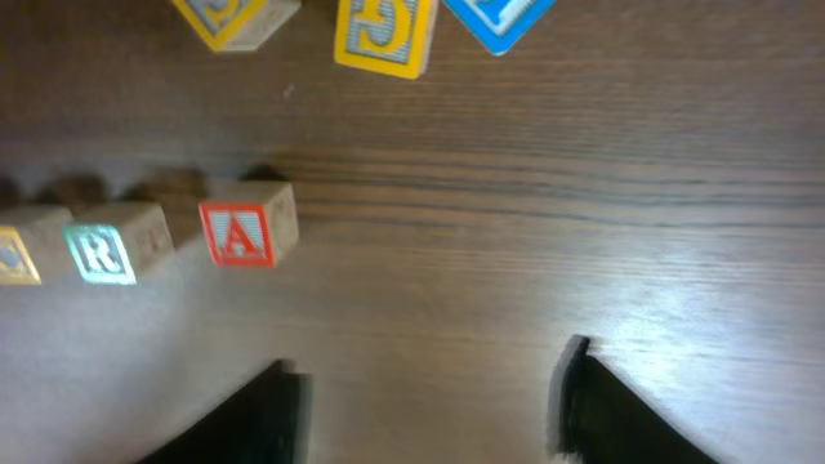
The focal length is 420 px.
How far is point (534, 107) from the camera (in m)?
0.175
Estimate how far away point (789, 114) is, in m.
0.164
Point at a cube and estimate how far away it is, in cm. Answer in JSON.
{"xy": [248, 218], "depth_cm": 17.8}
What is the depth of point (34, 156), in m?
0.215
